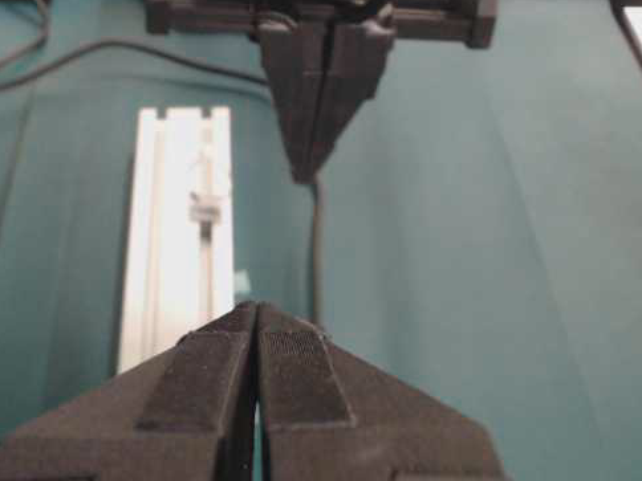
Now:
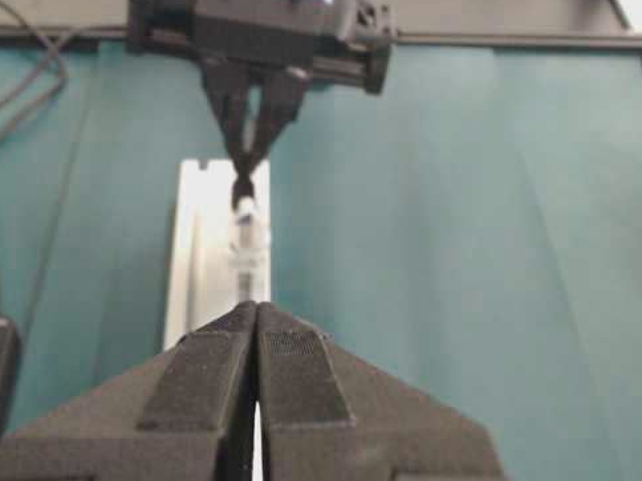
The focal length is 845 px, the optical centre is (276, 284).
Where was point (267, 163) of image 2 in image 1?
[226, 110]
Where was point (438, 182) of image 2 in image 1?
[405, 126]
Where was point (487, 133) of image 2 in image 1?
[454, 75]
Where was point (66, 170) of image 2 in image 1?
[22, 122]
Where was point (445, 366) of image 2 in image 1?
[413, 311]
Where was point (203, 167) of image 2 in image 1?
[162, 116]
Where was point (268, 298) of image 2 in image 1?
[232, 247]
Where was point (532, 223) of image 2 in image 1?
[501, 165]
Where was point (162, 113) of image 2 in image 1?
[120, 62]
